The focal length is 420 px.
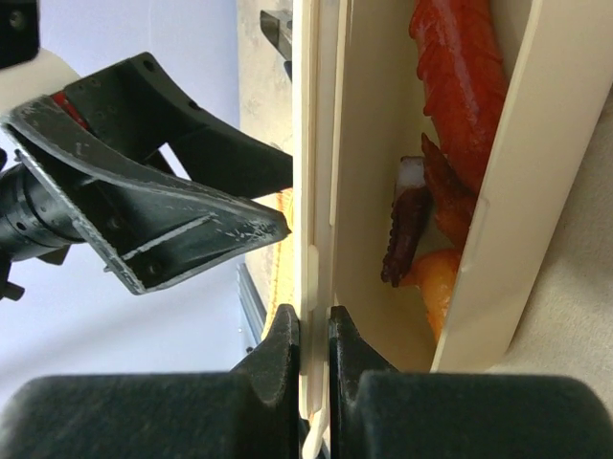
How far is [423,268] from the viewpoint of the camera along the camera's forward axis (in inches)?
7.13

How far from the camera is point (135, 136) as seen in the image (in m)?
0.233

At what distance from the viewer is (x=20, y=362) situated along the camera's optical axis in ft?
2.377

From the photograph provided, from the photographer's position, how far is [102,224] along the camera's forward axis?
19.5 cm

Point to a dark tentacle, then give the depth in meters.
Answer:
(405, 229), 0.194 meters

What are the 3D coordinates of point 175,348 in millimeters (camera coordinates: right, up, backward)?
(-262, -240, -840)

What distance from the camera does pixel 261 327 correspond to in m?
0.699

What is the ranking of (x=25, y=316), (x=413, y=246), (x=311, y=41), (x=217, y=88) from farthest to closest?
(x=25, y=316)
(x=217, y=88)
(x=413, y=246)
(x=311, y=41)

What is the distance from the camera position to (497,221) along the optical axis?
0.124 metres

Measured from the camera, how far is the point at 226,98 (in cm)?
64.0

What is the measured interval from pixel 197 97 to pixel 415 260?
52.6cm

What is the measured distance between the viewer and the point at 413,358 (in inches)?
8.04

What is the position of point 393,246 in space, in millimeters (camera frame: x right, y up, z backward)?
(42, -8, -202)

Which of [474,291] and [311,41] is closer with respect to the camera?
[311,41]

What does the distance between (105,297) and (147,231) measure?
0.615m

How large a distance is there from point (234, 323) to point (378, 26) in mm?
769

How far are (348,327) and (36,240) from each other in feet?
0.736

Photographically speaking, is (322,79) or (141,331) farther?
(141,331)

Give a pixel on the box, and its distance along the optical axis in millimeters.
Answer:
[502, 219], 124 millimeters
